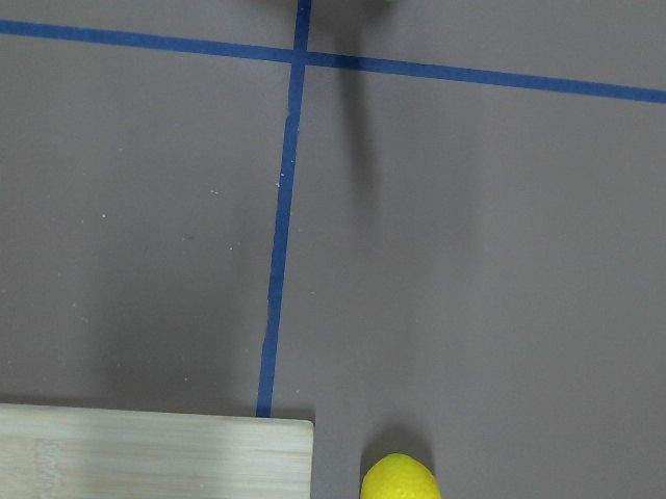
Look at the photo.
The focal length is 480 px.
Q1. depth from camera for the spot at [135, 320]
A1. 13.2 inches.

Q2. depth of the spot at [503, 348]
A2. It's 13.6 inches away.

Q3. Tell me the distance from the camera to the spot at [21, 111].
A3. Approximately 13.4 inches.

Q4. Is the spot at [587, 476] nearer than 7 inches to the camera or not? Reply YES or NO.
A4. NO

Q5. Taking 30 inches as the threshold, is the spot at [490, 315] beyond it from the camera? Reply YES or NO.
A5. NO

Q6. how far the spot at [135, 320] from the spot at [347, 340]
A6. Estimated: 5.8 inches.

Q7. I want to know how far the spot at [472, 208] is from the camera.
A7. About 13.8 inches from the camera.

